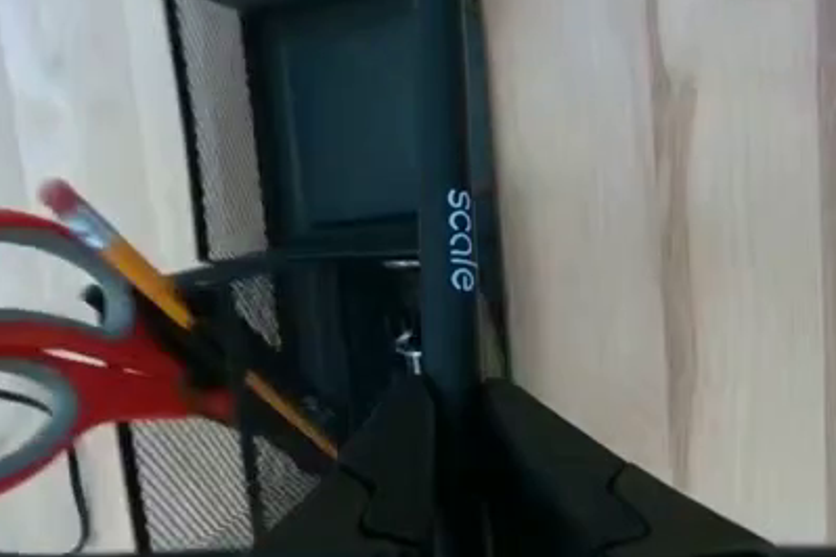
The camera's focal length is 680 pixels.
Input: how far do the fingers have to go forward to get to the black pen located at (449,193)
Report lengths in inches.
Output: 0.2 in
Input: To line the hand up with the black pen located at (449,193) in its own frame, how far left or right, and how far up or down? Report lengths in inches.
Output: 0.1 in left; 1.3 in up
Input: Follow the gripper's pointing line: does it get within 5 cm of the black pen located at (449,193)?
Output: Yes
